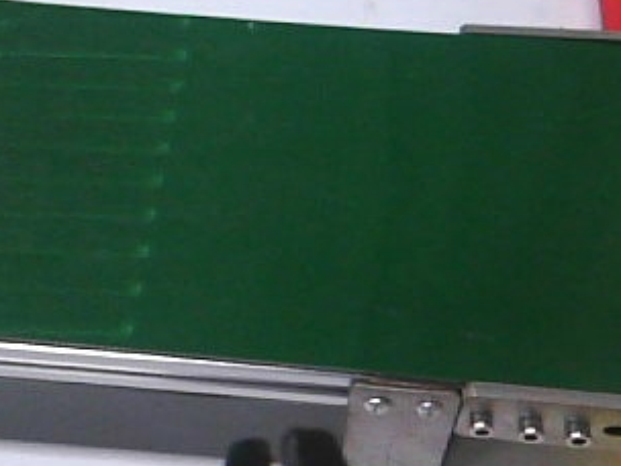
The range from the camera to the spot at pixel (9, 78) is 36cm.
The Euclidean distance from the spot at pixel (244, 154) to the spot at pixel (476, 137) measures 8cm.
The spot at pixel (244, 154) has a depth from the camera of 35cm.
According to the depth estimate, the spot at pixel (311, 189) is 34cm from the camera.
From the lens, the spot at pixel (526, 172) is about 35cm away.
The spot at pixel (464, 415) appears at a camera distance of 30cm.
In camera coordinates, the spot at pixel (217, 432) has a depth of 34cm.
